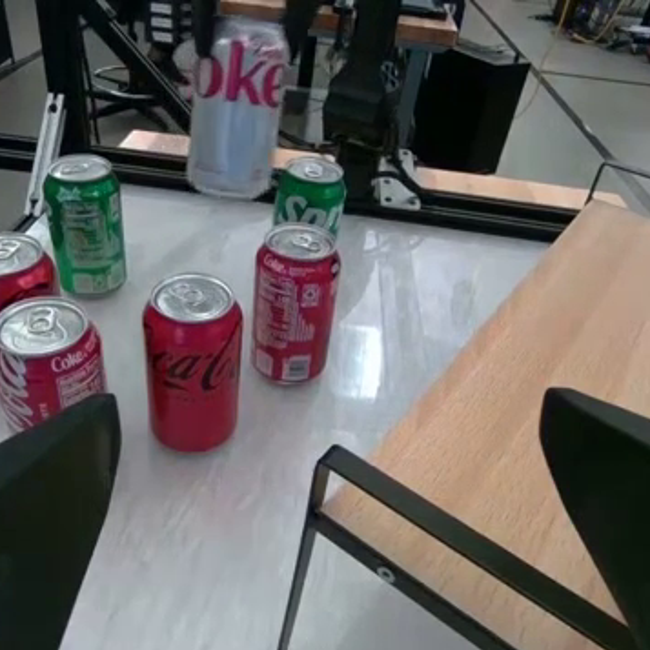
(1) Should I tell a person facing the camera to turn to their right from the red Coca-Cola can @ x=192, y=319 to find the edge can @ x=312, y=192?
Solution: no
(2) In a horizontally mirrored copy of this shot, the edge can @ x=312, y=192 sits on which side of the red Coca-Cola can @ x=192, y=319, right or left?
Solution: left
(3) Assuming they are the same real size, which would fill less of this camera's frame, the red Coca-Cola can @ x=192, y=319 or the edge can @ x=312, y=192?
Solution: the edge can
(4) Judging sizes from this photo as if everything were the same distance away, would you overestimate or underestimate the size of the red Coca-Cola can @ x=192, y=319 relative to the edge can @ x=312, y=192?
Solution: overestimate
